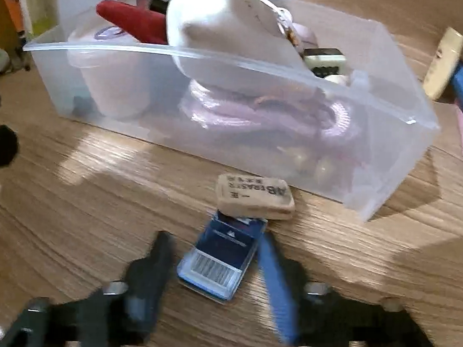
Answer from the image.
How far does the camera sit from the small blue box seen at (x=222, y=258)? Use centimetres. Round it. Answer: From the viewpoint of this photo, the small blue box seen at (x=222, y=258) is 12 cm away.
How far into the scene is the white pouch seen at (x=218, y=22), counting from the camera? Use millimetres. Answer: The distance between the lens and the white pouch seen at (x=218, y=22) is 88 mm.
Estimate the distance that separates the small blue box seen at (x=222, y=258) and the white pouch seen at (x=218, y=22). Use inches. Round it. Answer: As the crow flies, the small blue box seen at (x=222, y=258) to the white pouch seen at (x=218, y=22) is 4 in.
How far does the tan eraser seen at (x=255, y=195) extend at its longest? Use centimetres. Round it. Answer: Along its longest axis, the tan eraser seen at (x=255, y=195) measures 4 cm.
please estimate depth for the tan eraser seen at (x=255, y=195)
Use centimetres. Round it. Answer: The z-distance from the camera to the tan eraser seen at (x=255, y=195) is 13 cm.
